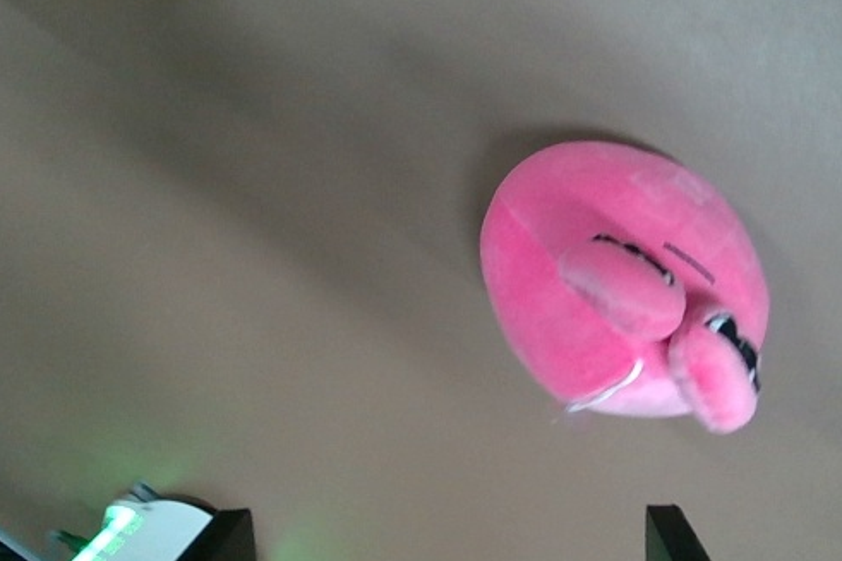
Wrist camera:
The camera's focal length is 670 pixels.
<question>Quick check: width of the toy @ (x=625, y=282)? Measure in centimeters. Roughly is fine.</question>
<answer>17cm</answer>
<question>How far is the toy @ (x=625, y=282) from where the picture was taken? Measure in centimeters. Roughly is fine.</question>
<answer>29cm</answer>
